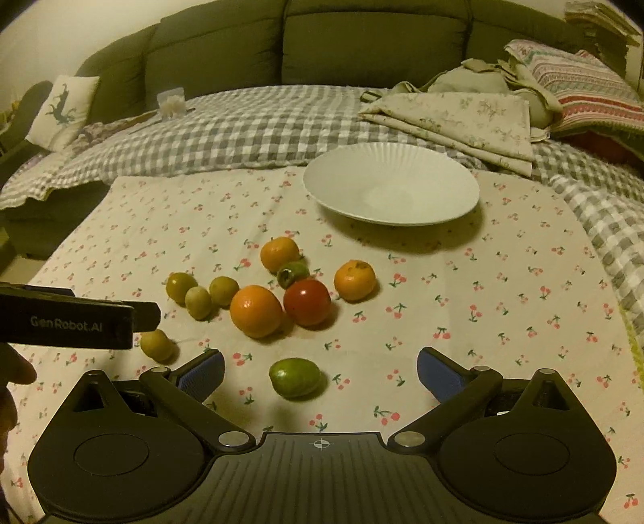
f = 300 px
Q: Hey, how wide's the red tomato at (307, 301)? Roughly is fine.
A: 0.04 metres
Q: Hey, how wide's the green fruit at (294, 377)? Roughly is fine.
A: 0.03 metres
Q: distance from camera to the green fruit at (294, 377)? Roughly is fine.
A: 0.19 metres
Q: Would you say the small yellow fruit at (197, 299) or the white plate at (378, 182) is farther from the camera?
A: the white plate
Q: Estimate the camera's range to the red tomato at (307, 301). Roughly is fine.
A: 0.23 metres
